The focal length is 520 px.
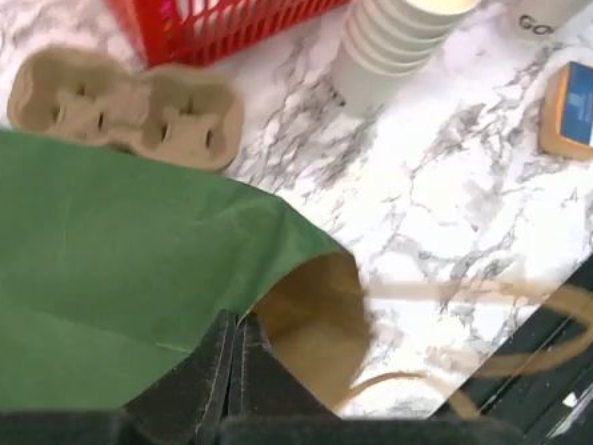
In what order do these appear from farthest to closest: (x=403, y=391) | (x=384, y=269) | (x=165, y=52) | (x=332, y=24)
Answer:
(x=332, y=24), (x=384, y=269), (x=403, y=391), (x=165, y=52)

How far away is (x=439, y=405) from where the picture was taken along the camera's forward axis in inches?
20.58

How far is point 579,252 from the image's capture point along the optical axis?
597mm

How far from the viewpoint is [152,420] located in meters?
0.07

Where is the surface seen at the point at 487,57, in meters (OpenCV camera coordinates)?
(0.228, -0.197, 0.656)

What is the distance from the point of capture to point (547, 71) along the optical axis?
2.176 feet

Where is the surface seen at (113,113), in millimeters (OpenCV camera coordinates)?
(-175, -104, 496)

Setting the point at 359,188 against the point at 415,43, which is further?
the point at 359,188

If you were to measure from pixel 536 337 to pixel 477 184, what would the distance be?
0.18 m

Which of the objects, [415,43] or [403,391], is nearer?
[415,43]

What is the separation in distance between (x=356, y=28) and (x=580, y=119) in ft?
1.02

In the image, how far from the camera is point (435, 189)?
0.59m

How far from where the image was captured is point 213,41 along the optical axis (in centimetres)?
52.1

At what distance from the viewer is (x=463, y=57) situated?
65.1cm

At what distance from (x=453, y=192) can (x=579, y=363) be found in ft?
0.73

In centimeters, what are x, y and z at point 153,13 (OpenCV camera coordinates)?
(-11.5, -16.6, 42.0)

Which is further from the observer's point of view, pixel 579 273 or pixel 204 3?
pixel 579 273

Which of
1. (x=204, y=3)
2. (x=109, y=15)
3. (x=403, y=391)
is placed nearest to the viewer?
(x=204, y=3)

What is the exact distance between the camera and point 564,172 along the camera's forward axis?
62.5 cm

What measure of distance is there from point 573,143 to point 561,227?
0.09 m

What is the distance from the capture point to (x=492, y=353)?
54.8cm

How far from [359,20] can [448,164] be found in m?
0.22

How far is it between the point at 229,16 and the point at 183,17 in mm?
58
